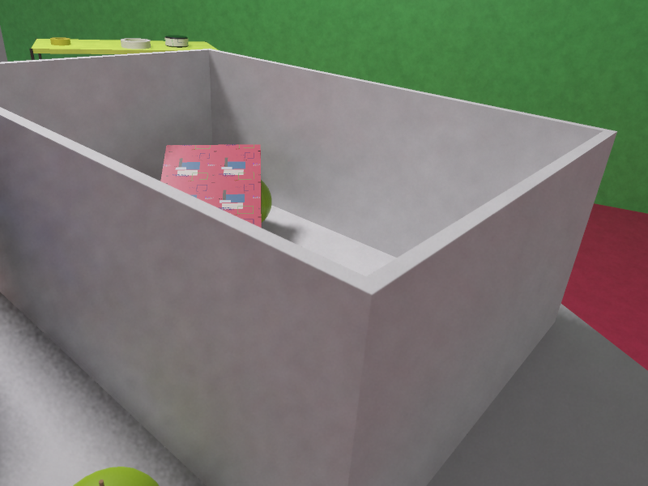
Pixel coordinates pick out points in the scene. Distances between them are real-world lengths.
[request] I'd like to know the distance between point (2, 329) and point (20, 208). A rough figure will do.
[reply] Around 15 centimeters.
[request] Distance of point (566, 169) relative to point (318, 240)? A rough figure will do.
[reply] Around 39 centimeters.
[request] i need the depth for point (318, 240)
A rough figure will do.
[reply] Around 72 centimeters.
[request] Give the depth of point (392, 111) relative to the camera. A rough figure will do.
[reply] Around 62 centimeters.
